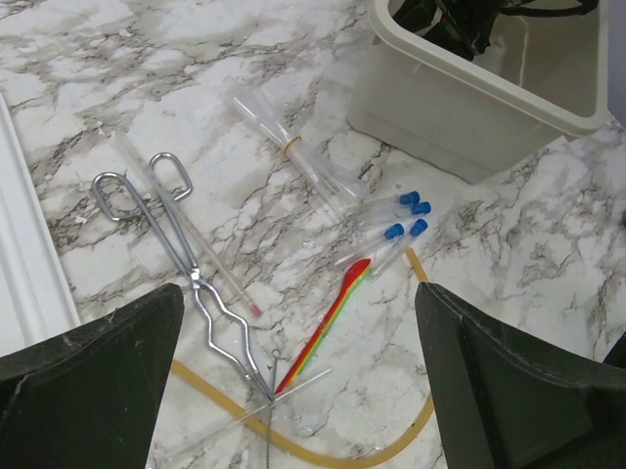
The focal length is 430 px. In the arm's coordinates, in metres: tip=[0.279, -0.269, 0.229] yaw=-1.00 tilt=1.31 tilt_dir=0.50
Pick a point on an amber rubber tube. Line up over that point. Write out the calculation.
Amber rubber tube: pixel (282, 442)
Going straight down, the gripper lands at: (242, 370)
Gap right in the picture: about 0.034 m
Gap up in the picture: about -0.053 m
Picture right, in the arm's axes = (cos(yaw), sin(yaw)) = (cos(-1.00), sin(-1.00)) = (0.540, -0.841)
Picture up, in the arm's axes = (-sin(yaw), cos(yaw)) = (0.841, 0.540)
Move = gap right * picture right + gap up * picture up = 0.034 * (0.540, -0.841) + (-0.053) * (0.841, 0.540) = (-0.026, -0.057) m
New position = tip + move = (0.279, -0.269) + (-0.026, -0.057) = (0.253, -0.326) m
Length of the move = sqrt((-0.026)^2 + (-0.057)^2) = 0.063 m
Lined up before the move (within 0.02 m)? 0.063 >= 0.02, so no
